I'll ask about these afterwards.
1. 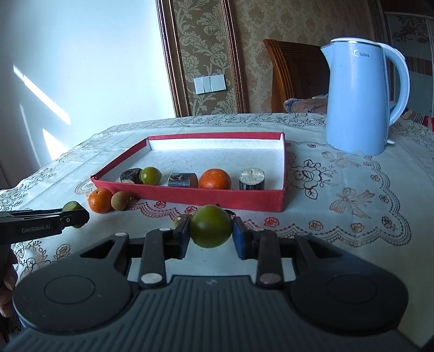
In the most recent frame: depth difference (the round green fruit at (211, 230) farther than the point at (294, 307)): 8.4 centimetres
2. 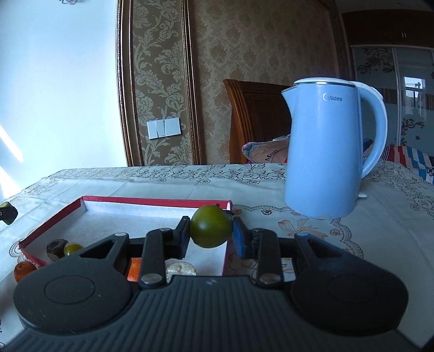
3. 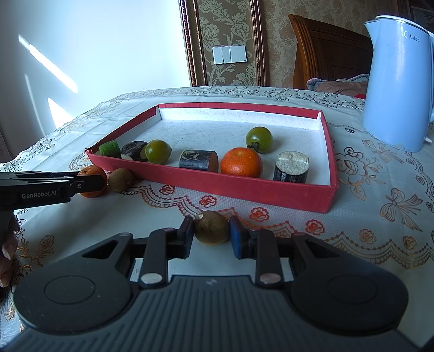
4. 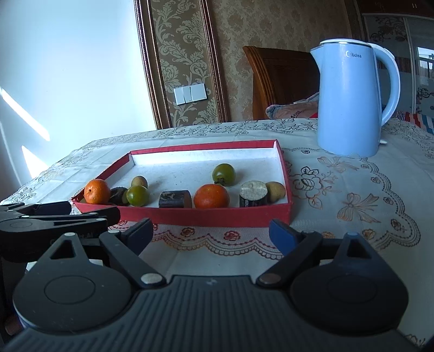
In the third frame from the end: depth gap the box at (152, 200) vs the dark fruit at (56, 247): 12.6 centimetres
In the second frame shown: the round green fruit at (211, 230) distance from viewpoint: 12.7 centimetres
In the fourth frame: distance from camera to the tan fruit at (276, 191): 24.1 centimetres
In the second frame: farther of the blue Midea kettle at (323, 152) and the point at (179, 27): the point at (179, 27)
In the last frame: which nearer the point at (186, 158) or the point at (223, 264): the point at (223, 264)
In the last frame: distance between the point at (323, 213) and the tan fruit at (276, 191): 6.7 centimetres
